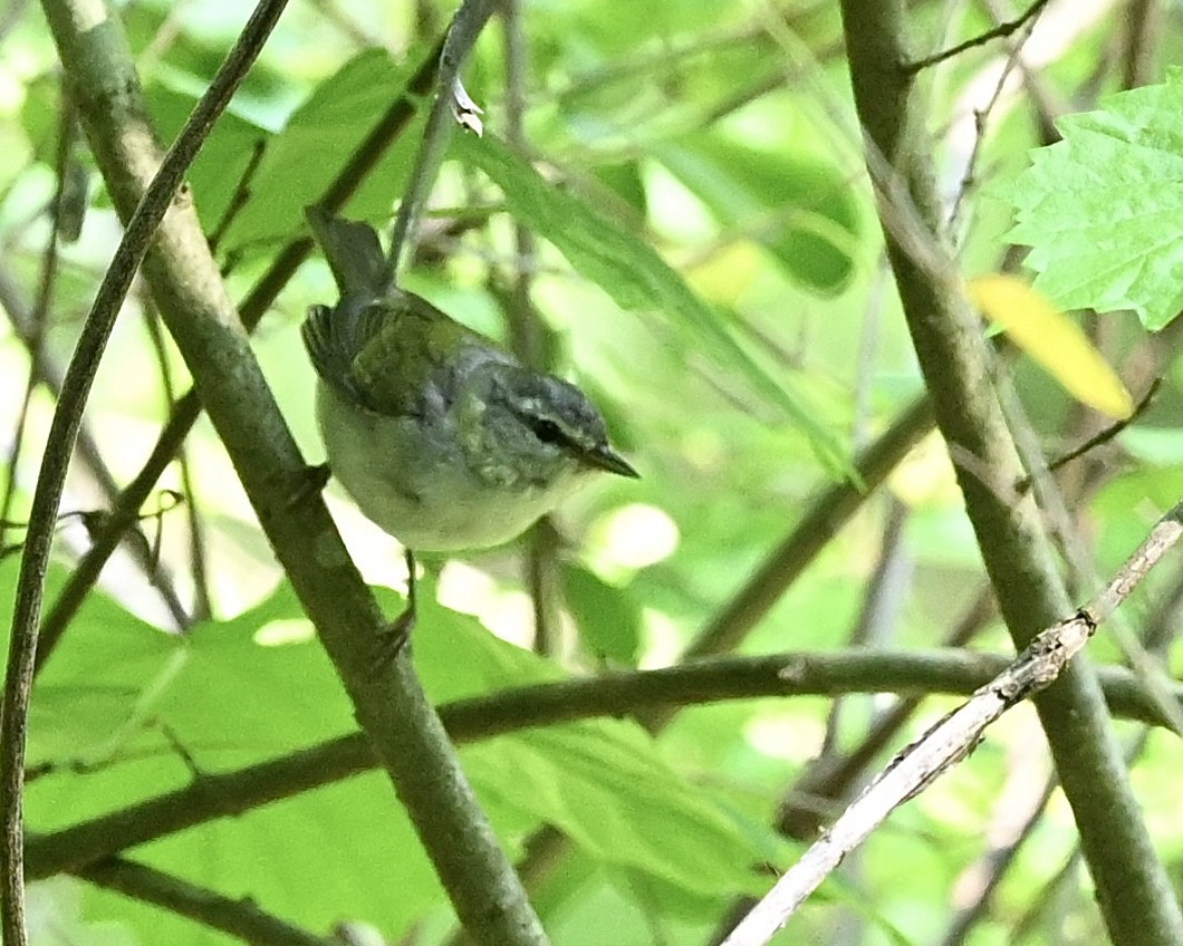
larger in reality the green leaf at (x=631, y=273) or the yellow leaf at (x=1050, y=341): the green leaf
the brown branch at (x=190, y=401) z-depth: 0.476 metres
